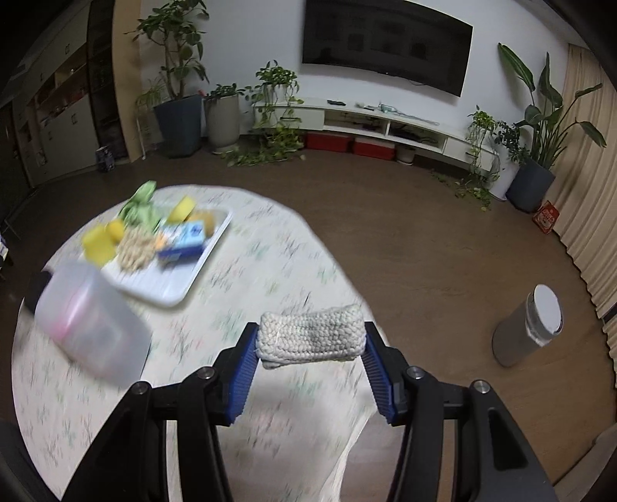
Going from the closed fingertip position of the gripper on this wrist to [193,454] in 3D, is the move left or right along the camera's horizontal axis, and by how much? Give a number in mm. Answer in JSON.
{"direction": "left", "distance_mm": 30}

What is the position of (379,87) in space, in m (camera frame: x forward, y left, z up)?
(1.412, -0.557, 1.430)

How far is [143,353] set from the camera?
0.21 meters

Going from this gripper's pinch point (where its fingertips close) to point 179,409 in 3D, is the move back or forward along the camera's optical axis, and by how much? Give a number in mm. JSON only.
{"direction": "back", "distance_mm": 75}

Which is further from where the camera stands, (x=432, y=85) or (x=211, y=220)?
(x=432, y=85)

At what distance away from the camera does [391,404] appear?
0.06 metres

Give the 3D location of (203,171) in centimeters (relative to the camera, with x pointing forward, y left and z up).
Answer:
(146.3, 75.0, 69.1)

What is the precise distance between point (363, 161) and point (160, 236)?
1695 millimetres

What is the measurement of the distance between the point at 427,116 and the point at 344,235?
4.784 ft

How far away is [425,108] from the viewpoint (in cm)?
145.1

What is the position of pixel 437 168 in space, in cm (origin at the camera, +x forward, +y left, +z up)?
(174.6, -114.0, 89.1)

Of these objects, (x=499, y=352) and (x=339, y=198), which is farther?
(x=339, y=198)

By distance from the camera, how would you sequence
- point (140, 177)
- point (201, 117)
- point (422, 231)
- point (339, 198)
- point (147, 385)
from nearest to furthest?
point (147, 385)
point (422, 231)
point (339, 198)
point (140, 177)
point (201, 117)

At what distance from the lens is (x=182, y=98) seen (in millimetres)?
1297

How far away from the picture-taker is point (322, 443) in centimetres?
17.8

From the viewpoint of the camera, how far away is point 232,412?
0.07 metres

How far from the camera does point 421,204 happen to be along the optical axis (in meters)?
1.31

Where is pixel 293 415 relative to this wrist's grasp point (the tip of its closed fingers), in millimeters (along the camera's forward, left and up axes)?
(66, 17, -104)

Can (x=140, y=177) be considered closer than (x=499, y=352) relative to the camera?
No

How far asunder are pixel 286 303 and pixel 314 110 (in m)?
1.59

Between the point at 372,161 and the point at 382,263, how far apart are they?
42.85 inches

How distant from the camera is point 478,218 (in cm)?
130.6

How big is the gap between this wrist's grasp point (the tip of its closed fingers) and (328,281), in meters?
0.18

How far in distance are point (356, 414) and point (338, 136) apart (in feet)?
6.09

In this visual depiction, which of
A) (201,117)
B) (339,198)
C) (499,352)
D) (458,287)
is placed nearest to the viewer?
(499,352)

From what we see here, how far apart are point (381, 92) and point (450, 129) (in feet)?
2.15

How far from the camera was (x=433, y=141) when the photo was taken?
1.54m
